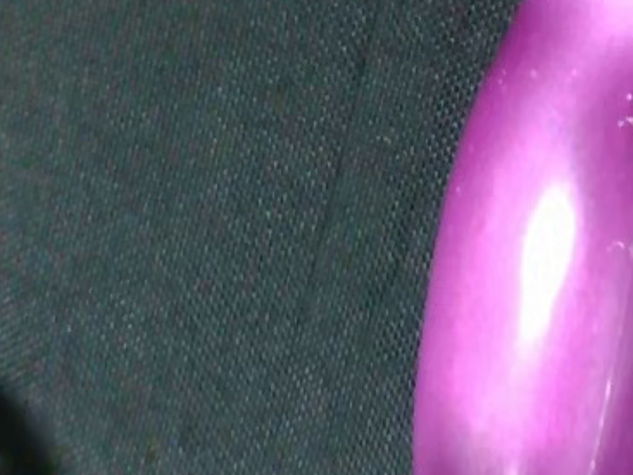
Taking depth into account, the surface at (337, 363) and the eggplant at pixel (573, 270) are 0.075 metres apart.
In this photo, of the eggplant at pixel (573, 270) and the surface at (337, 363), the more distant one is the surface at (337, 363).
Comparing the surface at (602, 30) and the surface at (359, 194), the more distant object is the surface at (359, 194).
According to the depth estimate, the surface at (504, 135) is 0.192 metres from the camera.
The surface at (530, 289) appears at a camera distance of 0.186 metres.
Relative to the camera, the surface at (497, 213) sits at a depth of 0.190 metres.
